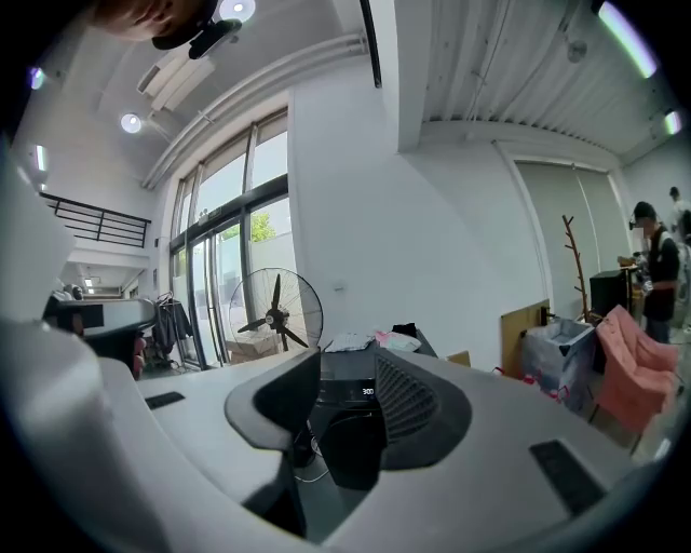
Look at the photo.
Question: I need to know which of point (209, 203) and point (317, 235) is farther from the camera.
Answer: point (209, 203)

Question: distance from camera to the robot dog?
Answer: I can't spot any robot dog.

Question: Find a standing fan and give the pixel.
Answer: (274, 313)

